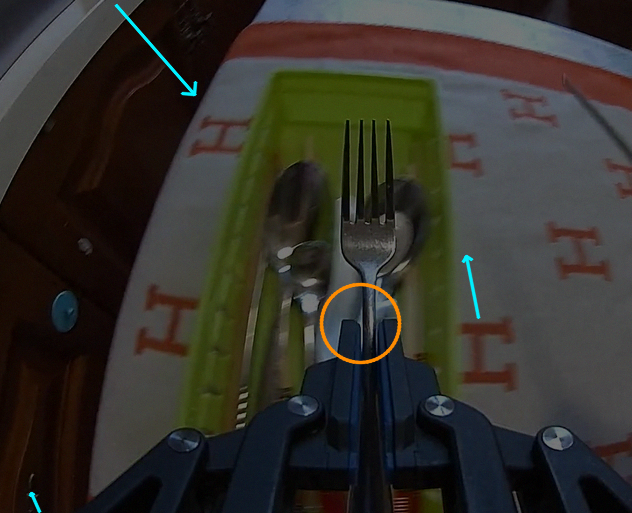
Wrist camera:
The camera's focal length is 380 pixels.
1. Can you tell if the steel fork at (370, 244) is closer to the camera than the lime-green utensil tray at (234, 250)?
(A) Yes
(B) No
A
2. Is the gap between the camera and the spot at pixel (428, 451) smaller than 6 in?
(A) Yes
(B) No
A
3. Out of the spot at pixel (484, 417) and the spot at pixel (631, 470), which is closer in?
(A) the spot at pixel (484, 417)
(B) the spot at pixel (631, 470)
A
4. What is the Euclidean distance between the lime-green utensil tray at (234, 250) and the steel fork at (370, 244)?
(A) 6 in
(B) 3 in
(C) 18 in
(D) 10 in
B
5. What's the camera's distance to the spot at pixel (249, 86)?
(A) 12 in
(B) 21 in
A
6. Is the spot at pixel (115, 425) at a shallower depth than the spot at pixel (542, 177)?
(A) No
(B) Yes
B
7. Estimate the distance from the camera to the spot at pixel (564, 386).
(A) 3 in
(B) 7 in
B
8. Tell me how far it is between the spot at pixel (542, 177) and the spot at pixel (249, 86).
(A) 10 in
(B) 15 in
A
